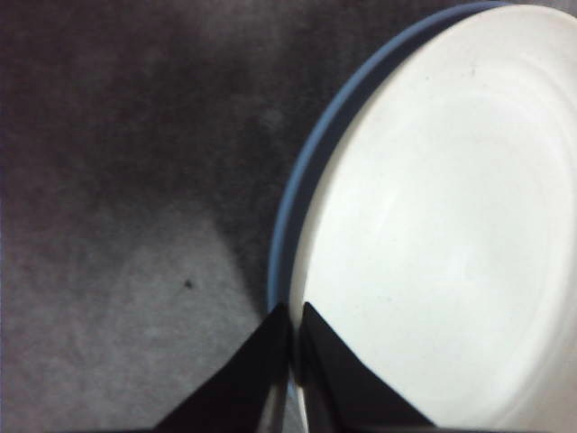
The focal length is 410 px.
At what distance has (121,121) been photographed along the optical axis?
5.16 inches

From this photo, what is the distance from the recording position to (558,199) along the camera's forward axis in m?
0.196

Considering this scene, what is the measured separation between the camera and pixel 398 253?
0.464ft

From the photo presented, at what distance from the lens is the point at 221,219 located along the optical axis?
153 millimetres

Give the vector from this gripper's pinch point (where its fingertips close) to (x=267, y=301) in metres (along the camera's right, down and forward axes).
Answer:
(-0.013, 0.006, 0.046)

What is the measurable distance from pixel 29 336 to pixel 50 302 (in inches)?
0.50

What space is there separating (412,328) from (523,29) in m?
0.108

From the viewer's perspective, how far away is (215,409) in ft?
0.235

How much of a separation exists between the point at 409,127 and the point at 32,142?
0.372ft

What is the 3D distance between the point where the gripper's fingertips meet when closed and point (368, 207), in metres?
0.040

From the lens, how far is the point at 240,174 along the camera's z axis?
0.152 m

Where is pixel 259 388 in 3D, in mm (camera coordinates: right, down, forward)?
(-7, 33, 79)

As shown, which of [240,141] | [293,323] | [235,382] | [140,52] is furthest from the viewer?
[240,141]

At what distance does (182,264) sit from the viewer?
0.494ft

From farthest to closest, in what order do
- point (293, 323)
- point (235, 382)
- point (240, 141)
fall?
1. point (240, 141)
2. point (293, 323)
3. point (235, 382)

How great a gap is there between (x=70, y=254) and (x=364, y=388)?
0.342 feet

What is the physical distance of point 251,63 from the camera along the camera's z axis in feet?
0.473

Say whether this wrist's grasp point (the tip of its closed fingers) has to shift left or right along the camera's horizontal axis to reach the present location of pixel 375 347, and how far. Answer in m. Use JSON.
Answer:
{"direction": "right", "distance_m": 0.027}

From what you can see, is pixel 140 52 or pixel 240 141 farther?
pixel 240 141

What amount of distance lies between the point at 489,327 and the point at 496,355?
18 mm

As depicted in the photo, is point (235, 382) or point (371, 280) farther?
point (371, 280)

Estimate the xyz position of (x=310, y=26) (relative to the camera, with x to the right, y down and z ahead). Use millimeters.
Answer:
(6, -70, 150)

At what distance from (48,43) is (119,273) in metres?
0.074

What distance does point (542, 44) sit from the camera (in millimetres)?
143

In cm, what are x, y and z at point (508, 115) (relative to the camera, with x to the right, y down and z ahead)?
(8.1, -3.9, 15.7)

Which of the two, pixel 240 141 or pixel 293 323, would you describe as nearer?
pixel 293 323

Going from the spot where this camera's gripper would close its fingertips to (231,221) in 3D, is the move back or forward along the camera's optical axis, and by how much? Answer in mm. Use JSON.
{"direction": "forward", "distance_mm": 32}
